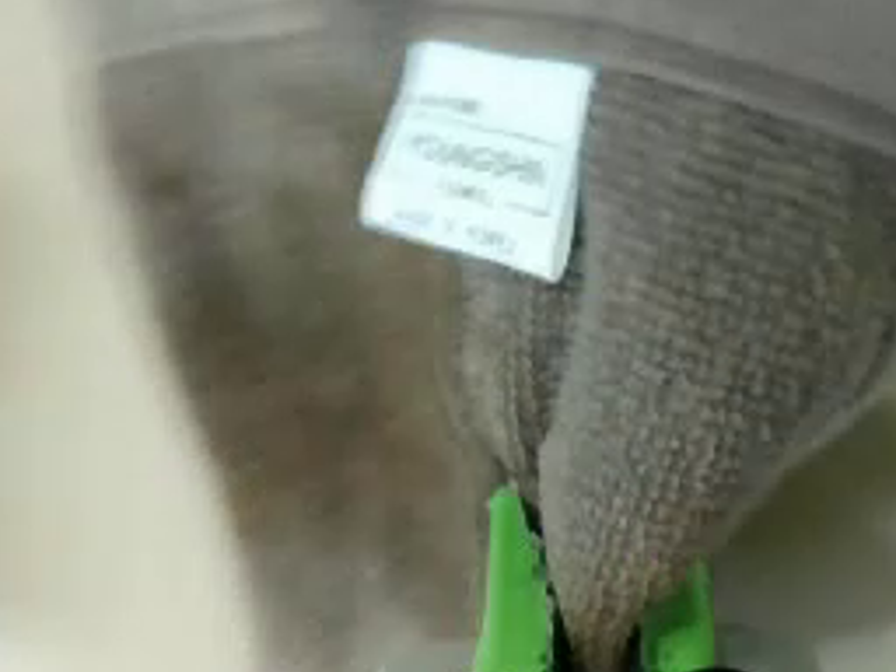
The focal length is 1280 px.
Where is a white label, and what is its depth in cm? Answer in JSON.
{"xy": [488, 162], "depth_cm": 13.5}
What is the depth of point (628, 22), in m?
0.128
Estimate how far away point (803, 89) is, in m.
0.124
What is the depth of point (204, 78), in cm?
17.7
